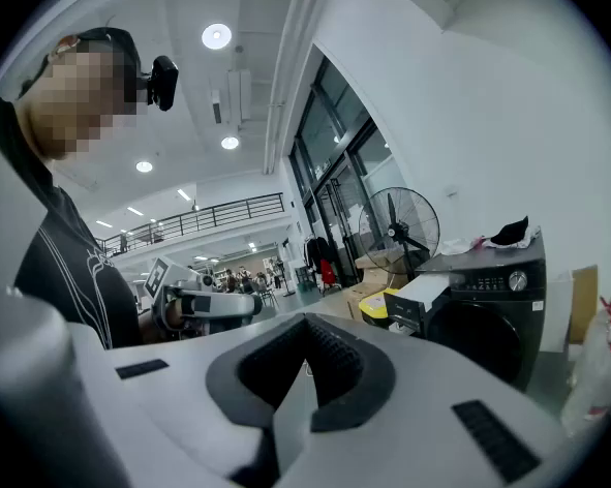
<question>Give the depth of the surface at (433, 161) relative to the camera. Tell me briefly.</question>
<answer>Around 1.03 metres.</answer>
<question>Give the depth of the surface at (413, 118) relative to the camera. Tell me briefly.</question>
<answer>Around 1.02 metres.</answer>
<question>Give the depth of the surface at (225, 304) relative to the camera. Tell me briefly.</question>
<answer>Around 0.16 metres.</answer>
